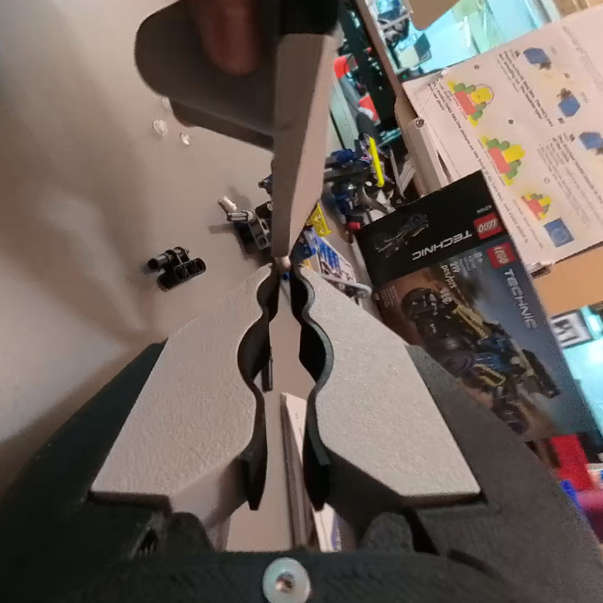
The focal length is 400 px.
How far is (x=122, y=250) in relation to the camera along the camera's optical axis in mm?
156

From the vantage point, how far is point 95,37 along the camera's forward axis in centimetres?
18.7

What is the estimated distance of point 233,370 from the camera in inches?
3.41

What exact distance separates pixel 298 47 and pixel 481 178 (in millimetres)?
339

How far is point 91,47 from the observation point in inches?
7.15

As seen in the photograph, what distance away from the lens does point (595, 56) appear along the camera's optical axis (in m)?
0.54

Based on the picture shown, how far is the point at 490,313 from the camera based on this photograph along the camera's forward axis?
0.39m

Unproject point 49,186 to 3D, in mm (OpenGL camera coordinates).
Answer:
(-88, 40, -137)

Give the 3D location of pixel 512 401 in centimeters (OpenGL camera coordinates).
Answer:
(19.9, -9.5, -39.2)

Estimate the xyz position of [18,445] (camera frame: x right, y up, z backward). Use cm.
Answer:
(-7.4, -3.7, -10.1)

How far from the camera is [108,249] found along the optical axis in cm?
14.9

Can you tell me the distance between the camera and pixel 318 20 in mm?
102

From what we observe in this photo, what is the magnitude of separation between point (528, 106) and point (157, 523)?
617mm

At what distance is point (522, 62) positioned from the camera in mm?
530
